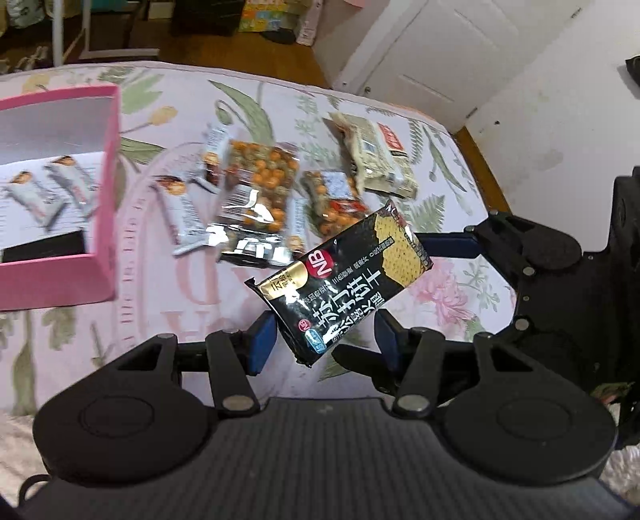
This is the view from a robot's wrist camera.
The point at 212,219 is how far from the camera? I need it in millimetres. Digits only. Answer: 333
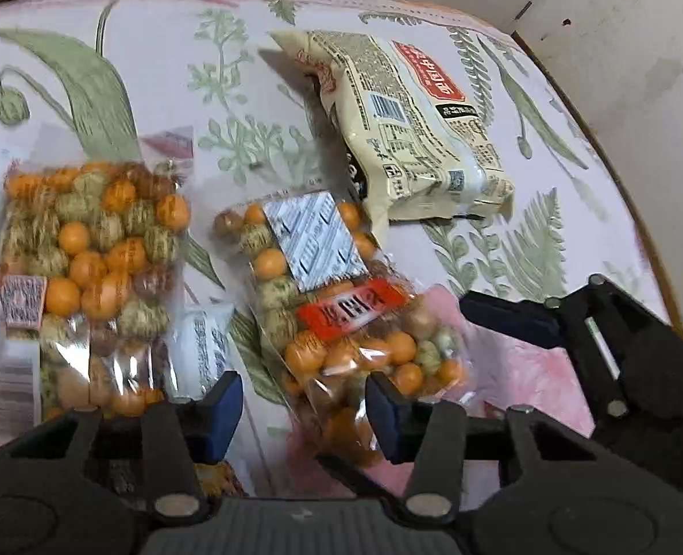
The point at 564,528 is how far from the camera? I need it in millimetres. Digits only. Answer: 50
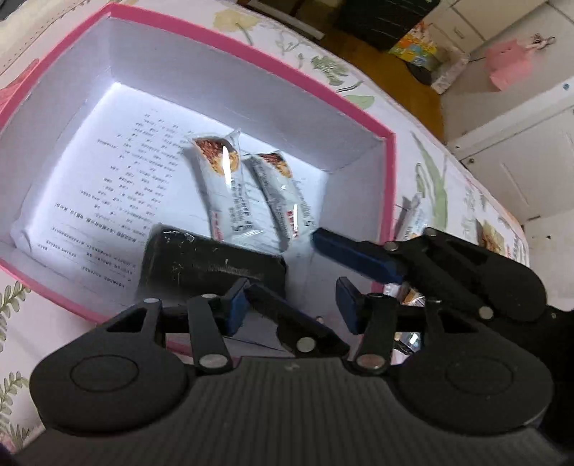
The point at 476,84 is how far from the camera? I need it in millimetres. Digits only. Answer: 1115
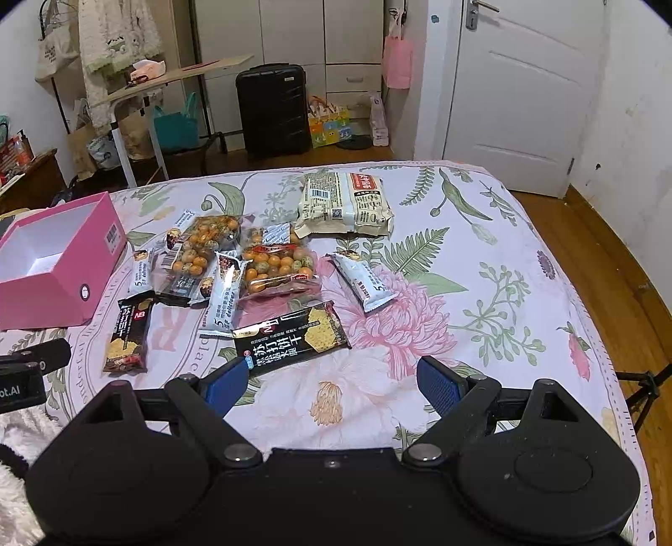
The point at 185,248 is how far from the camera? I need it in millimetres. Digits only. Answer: 400
